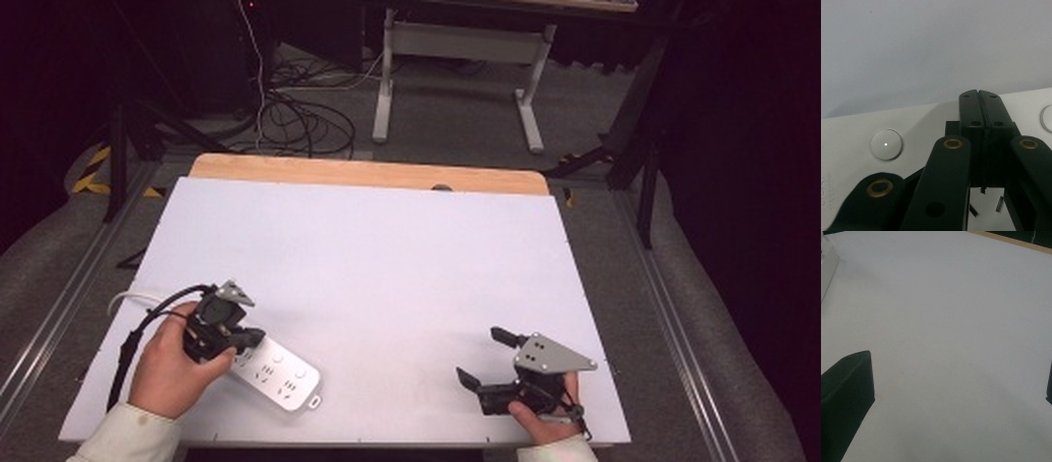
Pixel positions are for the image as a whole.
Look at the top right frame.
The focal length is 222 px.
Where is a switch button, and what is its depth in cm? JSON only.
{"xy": [886, 144], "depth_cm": 10.6}
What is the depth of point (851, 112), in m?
0.138
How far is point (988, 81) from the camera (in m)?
0.147
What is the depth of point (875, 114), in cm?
10.8
